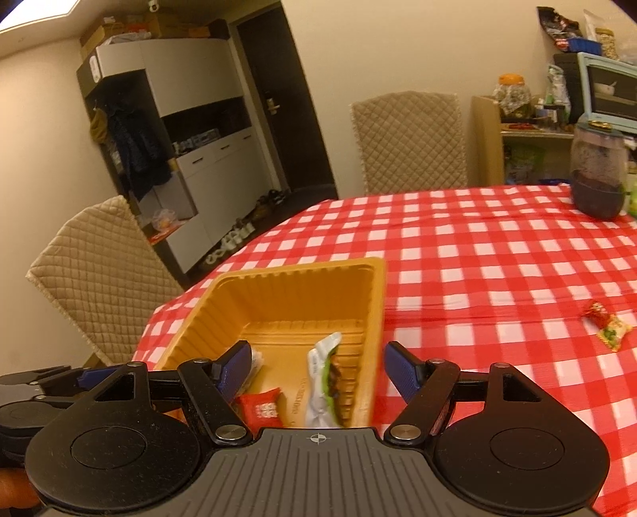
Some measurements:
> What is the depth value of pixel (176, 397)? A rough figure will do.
8 centimetres
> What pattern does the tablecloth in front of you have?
The tablecloth has a red and white checked pattern.
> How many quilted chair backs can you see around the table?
Two chair backs
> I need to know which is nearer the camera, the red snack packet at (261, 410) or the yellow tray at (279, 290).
the red snack packet
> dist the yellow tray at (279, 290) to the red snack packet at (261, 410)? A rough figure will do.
15 centimetres
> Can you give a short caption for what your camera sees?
A gripper reaches toward a yellow tray of wrapped snacks on a dining table in a home.
